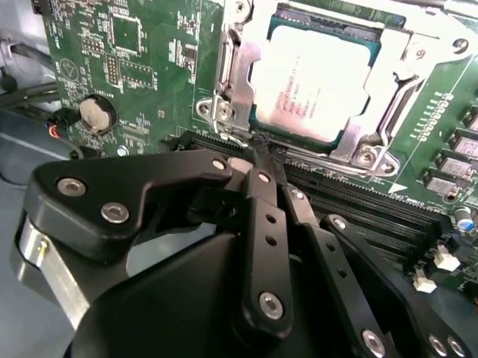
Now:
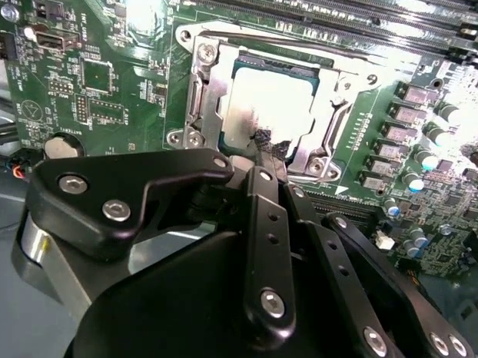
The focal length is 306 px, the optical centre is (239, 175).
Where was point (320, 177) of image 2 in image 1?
[371, 170]
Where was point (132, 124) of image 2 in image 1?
[161, 90]
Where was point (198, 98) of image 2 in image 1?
[228, 63]
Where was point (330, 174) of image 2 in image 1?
[384, 167]
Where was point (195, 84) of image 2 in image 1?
[225, 45]
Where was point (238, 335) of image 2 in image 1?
on the gripper
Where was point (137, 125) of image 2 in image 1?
[166, 91]
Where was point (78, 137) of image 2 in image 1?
[111, 100]
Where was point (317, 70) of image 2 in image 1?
[380, 31]
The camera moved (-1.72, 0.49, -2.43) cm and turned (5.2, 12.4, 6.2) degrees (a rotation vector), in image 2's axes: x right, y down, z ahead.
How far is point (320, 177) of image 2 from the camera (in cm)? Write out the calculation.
Same point in image 1: (371, 170)
Lens distortion: small
With the camera's turn undone = (371, 170) rotated by (-5.2, -12.4, -6.2) degrees = (299, 187)
Disparity in x = 299 - 320 = -21 px
Pixels from centre = 299 - 239 = 60 px
Depth = (focal length × move right - pixels from centre × move ahead) / disparity = (306 × (-1.72) - 60 × (-2.43)) / (-21) = (-526.32 - (-145.8)) / (-21) = -380.52 / (-21) = 18.1 cm
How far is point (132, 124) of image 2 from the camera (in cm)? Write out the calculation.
Same point in image 1: (161, 90)
Lens distortion: small
With the camera's turn undone = (161, 90) rotated by (-5.2, -12.4, -6.2) degrees = (80, 126)
Disparity in x = 80 - 132 = -52 px
Pixels from centre = 80 - 239 = -159 px
Depth = (focal length × move right - pixels from centre × move ahead) / disparity = (306 × (-1.72) - (-159) × (-2.43)) / (-52) = (-526.32 - 386.37) / (-52) = -912.69 / (-52) = 17.6 cm
